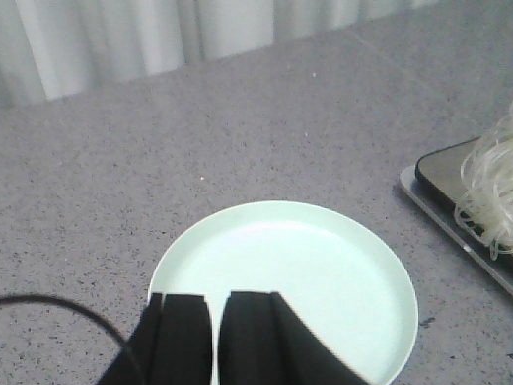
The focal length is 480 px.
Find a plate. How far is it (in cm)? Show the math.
Location: (340, 278)
Endpoints: (163, 256), (417, 313)
Size in the image = √((417 − 163)² + (313 − 256)²) = 260 px
Physical size ≈ 18.1 cm
Depth = focal length × physical size / size in the image = 480 × 18.1 / 260 = 33.4 cm
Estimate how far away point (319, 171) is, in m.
0.459
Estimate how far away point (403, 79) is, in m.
0.568
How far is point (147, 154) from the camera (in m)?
0.501
